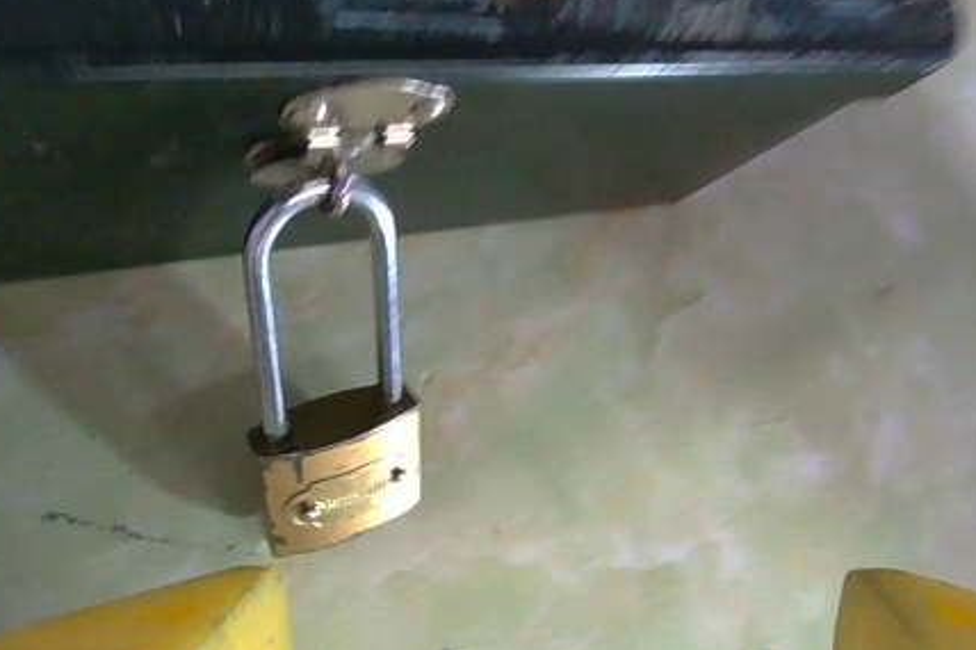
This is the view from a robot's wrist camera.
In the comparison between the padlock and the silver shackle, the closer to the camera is the silver shackle.
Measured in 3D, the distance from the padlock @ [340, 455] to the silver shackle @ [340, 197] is 5 cm.
